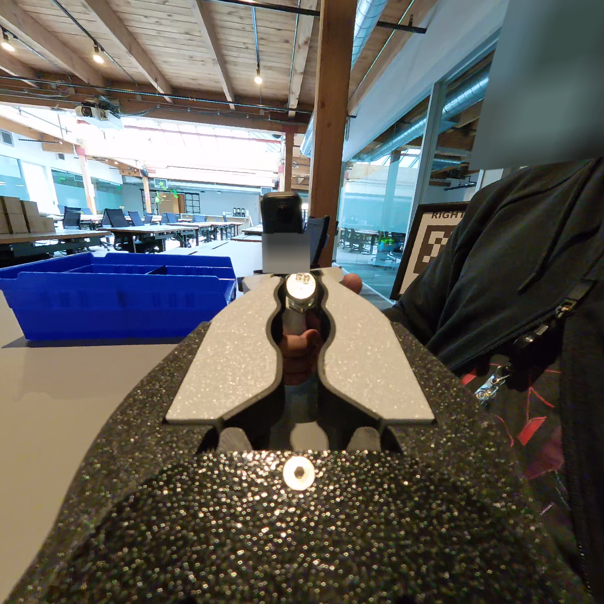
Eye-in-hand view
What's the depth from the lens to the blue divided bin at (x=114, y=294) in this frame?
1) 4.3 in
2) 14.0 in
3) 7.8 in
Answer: 2)
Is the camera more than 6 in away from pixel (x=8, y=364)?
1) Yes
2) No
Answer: 1)
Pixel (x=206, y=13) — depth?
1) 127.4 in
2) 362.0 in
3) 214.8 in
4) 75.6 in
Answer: 1)
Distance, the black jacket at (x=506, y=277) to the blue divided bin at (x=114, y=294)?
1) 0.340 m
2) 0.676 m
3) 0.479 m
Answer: 3)
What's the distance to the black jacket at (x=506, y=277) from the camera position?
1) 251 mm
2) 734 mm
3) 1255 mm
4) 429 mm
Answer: 1)
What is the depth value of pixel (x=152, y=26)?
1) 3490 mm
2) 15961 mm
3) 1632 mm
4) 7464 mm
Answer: 1)
